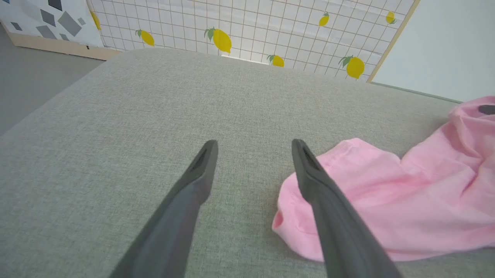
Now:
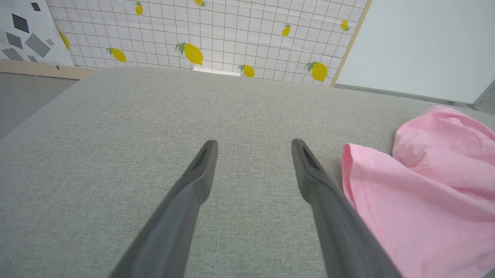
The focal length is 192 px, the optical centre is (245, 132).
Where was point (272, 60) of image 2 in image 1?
[305, 51]
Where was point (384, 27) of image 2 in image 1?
[433, 24]
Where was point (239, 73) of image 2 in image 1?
[268, 64]
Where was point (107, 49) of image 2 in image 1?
[136, 31]
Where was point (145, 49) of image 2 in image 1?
[173, 33]
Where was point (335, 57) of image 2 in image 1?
[374, 53]
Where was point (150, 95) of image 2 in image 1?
[182, 82]
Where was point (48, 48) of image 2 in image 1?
[80, 27]
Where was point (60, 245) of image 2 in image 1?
[80, 254]
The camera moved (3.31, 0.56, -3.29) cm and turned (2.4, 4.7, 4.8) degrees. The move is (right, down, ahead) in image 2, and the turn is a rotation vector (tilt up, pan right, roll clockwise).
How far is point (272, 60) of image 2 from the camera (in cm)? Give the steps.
In image 1: (305, 51)
Lens distortion: small
Corrected for the turn = (305, 51) rotated by (-2.4, -4.7, -4.8) degrees = (281, 58)
Disparity in x = 281 − 272 = 9 px, too small to triangulate
Depth by eye ≈ 82.0 cm
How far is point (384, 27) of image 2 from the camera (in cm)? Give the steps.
In image 1: (433, 24)
Lens distortion: too large to triangulate
Depth by eye ≈ 88.0 cm
